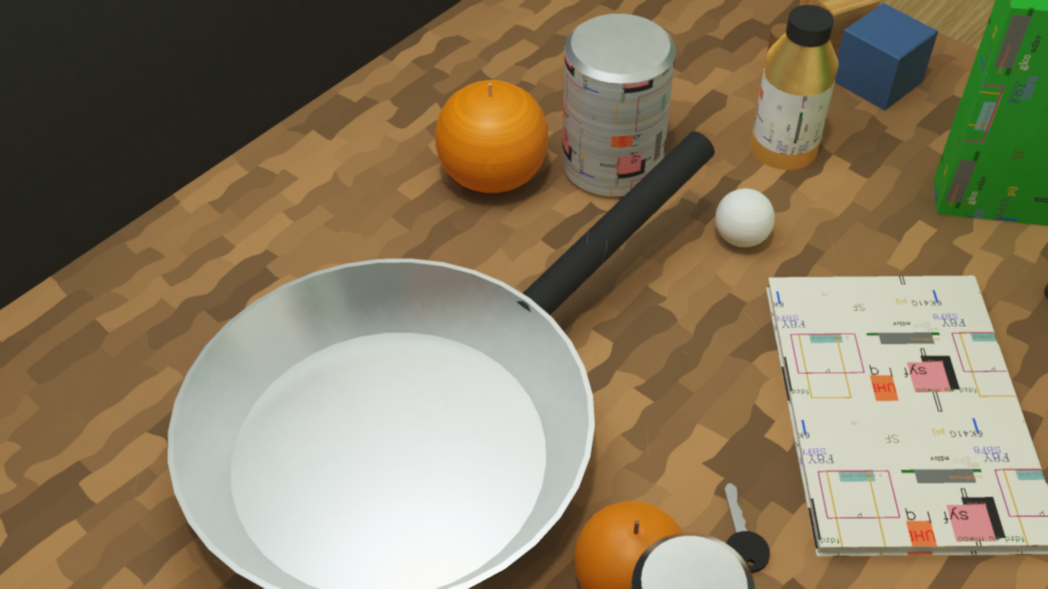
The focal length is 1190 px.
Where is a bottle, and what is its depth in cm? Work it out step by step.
Position in the image: (796, 91)
Edges: (762, 79), (831, 95)
Size in the image = √((831 − 762)² + (95 − 79)²) = 71 px
True size ≈ 4.8 cm
Depth = focal length × true size / size in the image = 1190 × 4.8 / 71 = 80.5 cm
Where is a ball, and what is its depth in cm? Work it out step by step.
Position in the image: (744, 218)
Edges: (715, 218), (774, 218)
Size in the image = 774 − 715 = 59 px
True size ≈ 3.8 cm
Depth = focal length × true size / size in the image = 1190 × 3.8 / 59 = 76.6 cm
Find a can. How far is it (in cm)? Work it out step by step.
Position in the image: (616, 101)
Edges: (564, 103), (669, 106)
Size in the image = √((669 − 564)² + (106 − 103)²) = 105 px
True size ≈ 7.1 cm
Depth = focal length × true size / size in the image = 1190 × 7.1 / 105 = 80.5 cm
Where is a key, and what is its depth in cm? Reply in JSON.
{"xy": [744, 537], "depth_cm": 67.1}
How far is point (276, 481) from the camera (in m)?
0.696
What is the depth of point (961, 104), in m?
0.806
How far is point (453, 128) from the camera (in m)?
0.813
